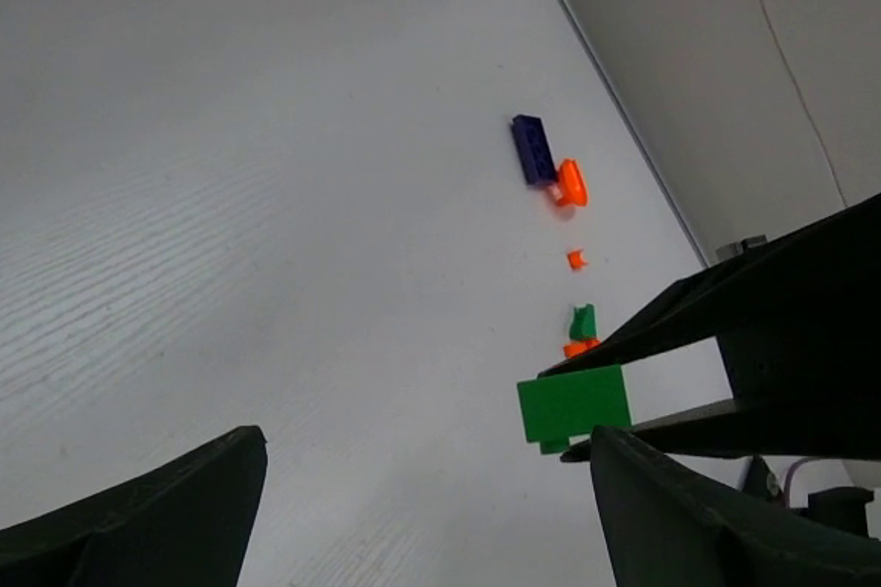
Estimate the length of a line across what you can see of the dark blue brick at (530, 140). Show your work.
Actual size: about 6.7 cm
Endpoints: (523, 115), (544, 185)
Size in the image = sqrt((544 - 523)^2 + (185 - 115)^2) = 73 px
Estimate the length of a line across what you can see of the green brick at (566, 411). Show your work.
Actual size: about 3.0 cm
Endpoints: (523, 420), (625, 400)
Size in the image = sqrt((625 - 523)^2 + (420 - 400)^2) = 104 px
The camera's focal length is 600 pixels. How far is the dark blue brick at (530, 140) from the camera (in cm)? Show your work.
Distance = focal length * actual size / size in the image = 600 * 6.7 / 73 = 55.1 cm
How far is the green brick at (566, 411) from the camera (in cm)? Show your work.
Distance = focal length * actual size / size in the image = 600 * 3.0 / 104 = 17.3 cm
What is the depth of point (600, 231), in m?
0.602
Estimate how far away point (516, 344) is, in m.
0.485
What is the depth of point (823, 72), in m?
0.625
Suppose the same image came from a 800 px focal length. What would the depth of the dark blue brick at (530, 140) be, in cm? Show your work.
Distance = focal length * actual size / size in the image = 800 * 6.7 / 73 = 73.4 cm
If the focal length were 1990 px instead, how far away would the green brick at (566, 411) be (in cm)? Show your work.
Distance = focal length * actual size / size in the image = 1990 * 3.0 / 104 = 57.4 cm
